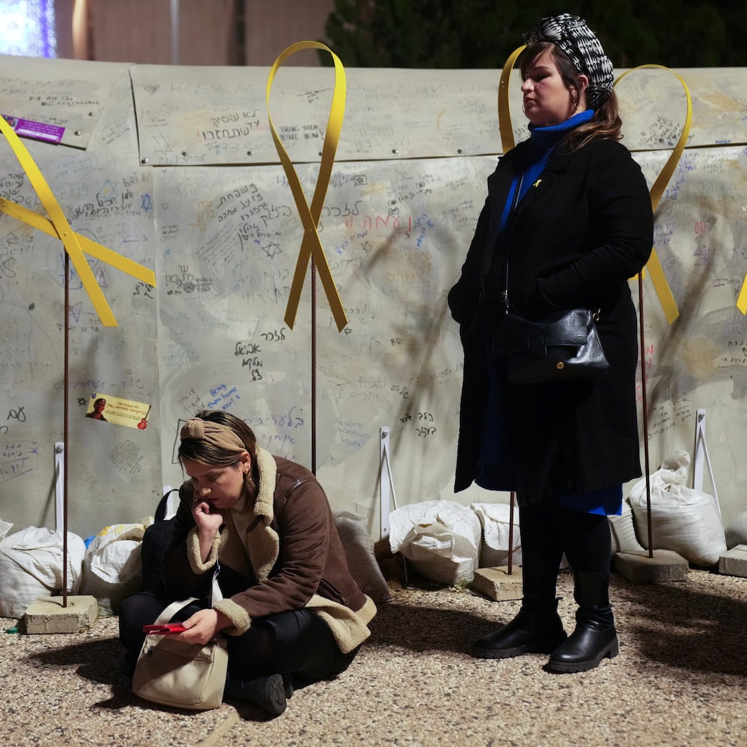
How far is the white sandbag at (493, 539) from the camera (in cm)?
404.7
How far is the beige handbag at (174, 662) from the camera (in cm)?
281.8
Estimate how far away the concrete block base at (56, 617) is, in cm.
352.5
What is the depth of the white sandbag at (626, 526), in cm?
415.6
